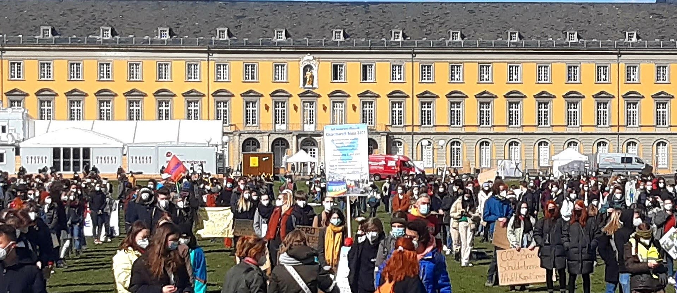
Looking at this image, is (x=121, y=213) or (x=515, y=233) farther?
(x=121, y=213)

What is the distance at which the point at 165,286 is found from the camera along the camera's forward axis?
1108 cm

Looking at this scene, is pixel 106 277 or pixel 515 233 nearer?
pixel 106 277

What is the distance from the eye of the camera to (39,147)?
2813 inches

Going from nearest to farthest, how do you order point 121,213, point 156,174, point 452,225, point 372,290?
point 372,290 → point 452,225 → point 121,213 → point 156,174

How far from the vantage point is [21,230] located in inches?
674

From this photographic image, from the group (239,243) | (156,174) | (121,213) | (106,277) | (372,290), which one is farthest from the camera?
(156,174)

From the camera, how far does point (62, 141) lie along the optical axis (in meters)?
71.4

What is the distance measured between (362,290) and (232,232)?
16.0 meters

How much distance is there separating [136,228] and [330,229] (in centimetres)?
524

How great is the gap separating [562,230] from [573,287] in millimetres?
968

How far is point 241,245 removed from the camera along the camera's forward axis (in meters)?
10.9

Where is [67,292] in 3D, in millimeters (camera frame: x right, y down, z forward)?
(-4399, 2366, 22963)

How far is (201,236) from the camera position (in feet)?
109

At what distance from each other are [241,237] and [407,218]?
369 centimetres

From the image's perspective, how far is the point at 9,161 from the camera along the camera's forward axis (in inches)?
2987

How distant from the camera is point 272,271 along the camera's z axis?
442 inches

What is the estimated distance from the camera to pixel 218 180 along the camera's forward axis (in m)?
46.3

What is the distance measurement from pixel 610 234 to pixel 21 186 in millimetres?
25979

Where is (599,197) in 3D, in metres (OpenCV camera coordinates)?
(6.37, 1.24, 33.90)

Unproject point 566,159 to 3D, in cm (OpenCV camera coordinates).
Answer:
(1141, 63, 6946)

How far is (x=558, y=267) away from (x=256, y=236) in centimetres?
1077

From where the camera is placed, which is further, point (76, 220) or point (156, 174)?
point (156, 174)
